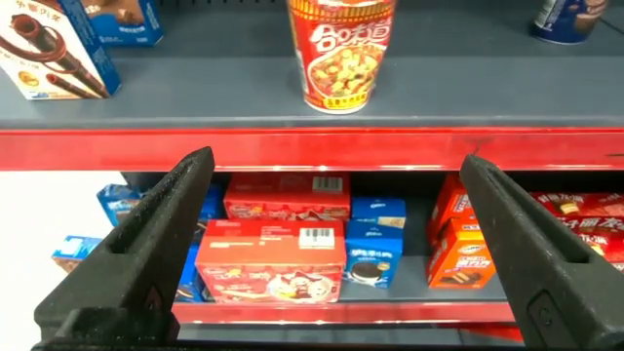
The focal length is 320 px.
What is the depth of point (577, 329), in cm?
7.1
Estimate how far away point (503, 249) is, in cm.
10.0
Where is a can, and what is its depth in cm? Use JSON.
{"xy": [566, 19], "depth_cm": 37.7}
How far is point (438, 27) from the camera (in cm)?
42.6
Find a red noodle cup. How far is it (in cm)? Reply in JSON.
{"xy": [341, 27], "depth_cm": 23.9}
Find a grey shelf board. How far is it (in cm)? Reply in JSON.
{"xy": [471, 74], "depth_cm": 34.3}
